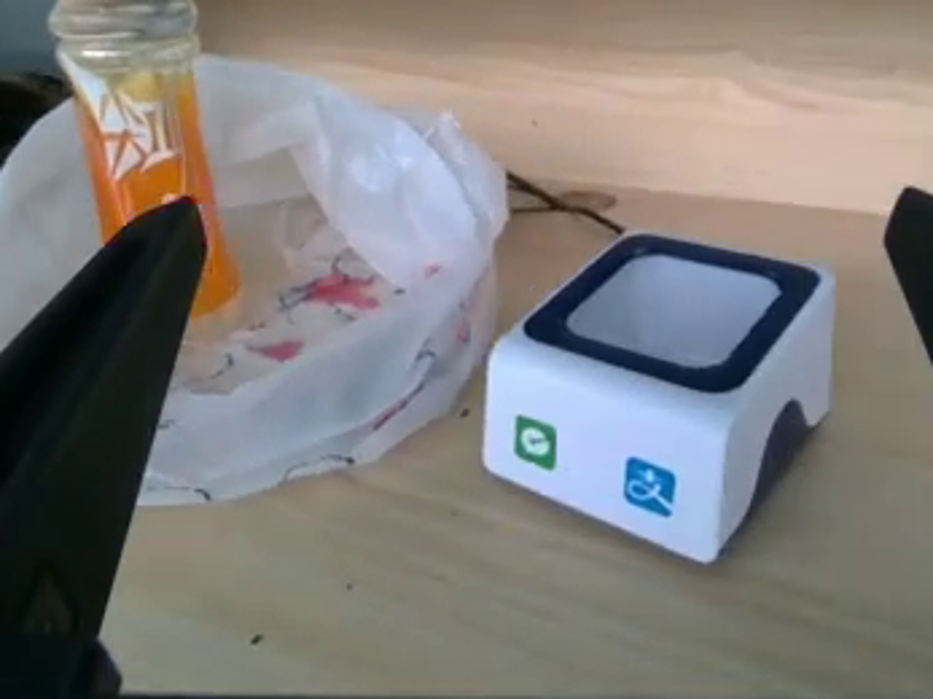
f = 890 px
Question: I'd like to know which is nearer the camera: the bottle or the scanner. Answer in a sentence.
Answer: The closer one is the scanner.

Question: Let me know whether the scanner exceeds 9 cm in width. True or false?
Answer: true

